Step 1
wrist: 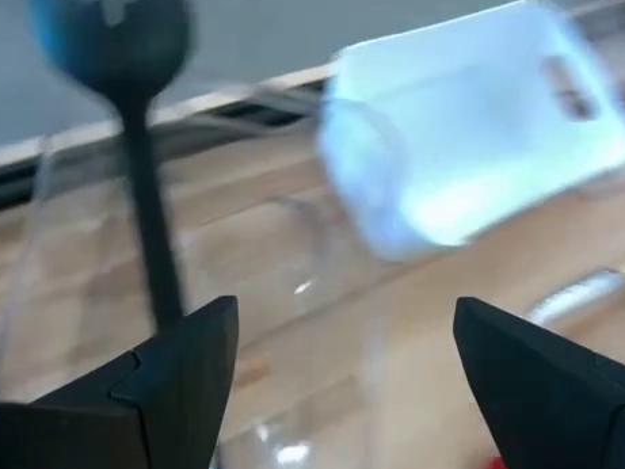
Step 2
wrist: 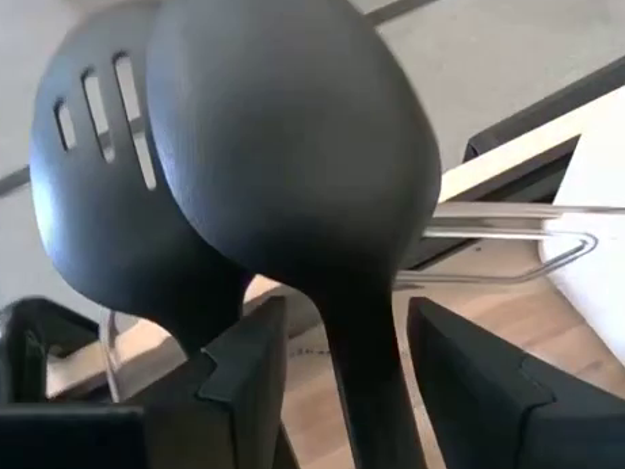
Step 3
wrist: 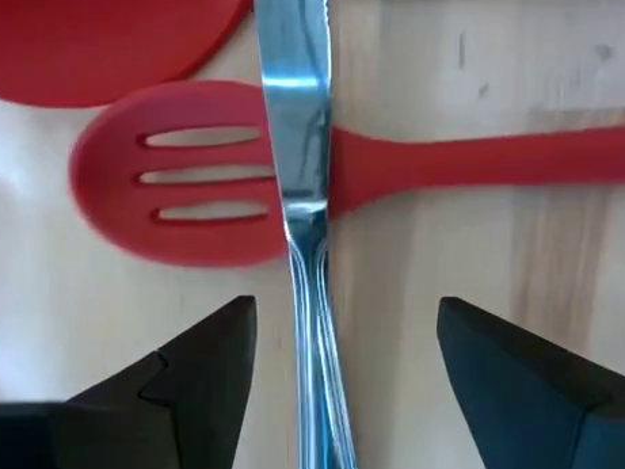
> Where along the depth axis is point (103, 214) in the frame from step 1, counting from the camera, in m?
0.282
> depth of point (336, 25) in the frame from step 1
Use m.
0.369
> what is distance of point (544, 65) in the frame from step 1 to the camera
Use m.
0.340
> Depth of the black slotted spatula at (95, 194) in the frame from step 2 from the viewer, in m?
0.109
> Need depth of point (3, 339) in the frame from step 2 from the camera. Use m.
0.183
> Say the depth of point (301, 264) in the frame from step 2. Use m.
0.090
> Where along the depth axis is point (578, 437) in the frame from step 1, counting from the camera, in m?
0.066
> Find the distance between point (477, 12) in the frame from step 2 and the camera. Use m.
1.497
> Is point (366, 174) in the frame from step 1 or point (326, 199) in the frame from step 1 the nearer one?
point (366, 174) in the frame from step 1
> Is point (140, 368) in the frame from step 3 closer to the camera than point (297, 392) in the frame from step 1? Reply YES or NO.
YES
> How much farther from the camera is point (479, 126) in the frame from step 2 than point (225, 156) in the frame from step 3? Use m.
1.137
